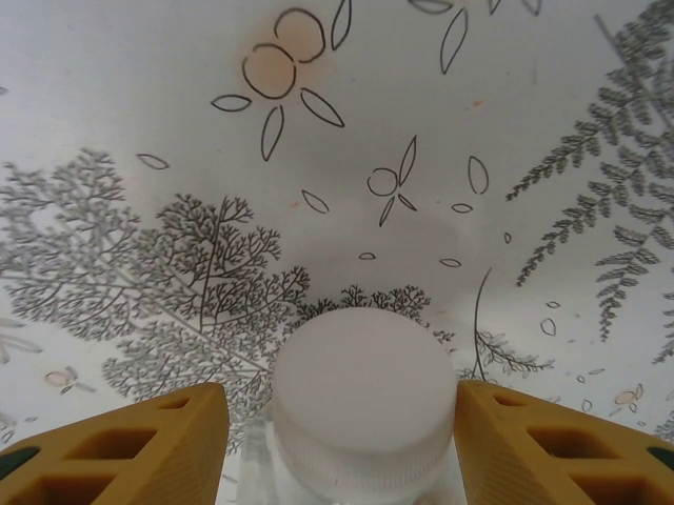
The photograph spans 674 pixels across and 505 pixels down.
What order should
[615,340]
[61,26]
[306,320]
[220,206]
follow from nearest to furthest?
[61,26]
[220,206]
[306,320]
[615,340]

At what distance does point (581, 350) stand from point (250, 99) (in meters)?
0.12

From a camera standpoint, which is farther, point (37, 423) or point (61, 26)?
point (37, 423)

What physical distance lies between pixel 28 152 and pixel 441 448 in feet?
0.32

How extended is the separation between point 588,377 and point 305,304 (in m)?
0.10

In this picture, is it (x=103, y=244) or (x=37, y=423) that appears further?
(x=37, y=423)

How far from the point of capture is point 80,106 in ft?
0.24

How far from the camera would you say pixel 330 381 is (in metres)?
0.09

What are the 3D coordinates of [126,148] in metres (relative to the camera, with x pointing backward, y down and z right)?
(-0.078, -0.020, -0.040)

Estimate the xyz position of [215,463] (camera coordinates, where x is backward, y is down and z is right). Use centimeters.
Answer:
(-8.7, 4.5, -2.6)

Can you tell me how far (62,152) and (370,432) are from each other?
0.08 m

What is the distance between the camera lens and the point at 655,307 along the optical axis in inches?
4.85

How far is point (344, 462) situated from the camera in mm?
76

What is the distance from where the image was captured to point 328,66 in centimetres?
7.4

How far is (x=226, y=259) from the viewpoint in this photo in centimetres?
9.5

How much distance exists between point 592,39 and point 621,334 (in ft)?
0.31

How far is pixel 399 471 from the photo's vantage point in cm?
7.7

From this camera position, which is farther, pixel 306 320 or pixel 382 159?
pixel 306 320

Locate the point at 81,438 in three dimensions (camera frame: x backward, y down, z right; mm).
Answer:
(-67, 31, -42)

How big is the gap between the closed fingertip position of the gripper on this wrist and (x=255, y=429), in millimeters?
54

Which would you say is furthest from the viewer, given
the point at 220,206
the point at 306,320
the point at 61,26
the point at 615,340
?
the point at 615,340

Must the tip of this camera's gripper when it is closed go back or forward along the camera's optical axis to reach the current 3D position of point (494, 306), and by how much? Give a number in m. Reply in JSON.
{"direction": "forward", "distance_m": 0.021}

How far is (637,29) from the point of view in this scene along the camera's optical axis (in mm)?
77

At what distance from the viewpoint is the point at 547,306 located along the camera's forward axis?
0.384 feet

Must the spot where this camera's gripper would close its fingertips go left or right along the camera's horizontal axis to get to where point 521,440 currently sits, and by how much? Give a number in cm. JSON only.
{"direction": "right", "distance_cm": 2.9}

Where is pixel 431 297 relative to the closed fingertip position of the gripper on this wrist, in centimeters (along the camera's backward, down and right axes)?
(-1.6, -2.2, 2.4)

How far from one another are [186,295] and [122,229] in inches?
0.85
